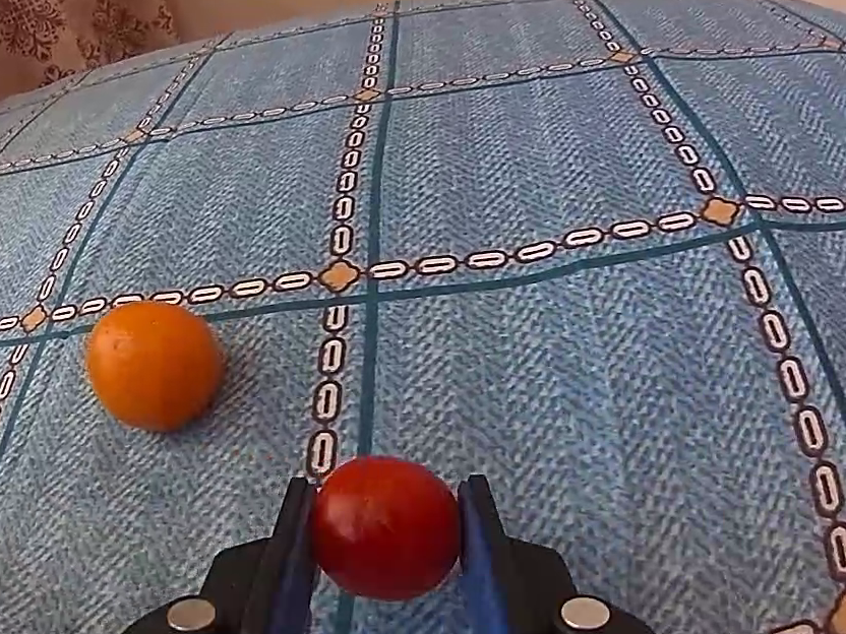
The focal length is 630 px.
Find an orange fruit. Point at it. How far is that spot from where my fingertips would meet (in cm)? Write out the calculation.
Where the fingertips would meet: at (393, 508), depth ≈ 12.9 cm
Orange fruit: at (153, 356), depth ≈ 16.3 cm
Ahead = object depth − fingertip depth = 16.3 − 12.9 = 3.4 cm
Right of the fingertips ≈ -6.5 cm
Down from the fingertips ≈ -3.1 cm
Straight-line distance = √(ahead² + right² + down²) = √(3.4² + (-6.5)² + (-3.1)²) = 8.0 cm
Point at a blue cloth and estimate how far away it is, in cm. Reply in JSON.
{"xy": [758, 337], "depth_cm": 15.2}
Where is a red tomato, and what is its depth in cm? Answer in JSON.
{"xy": [384, 525], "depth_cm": 10.5}
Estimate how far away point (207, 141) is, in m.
0.281
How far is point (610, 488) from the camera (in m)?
0.136
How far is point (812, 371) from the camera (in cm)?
13.9
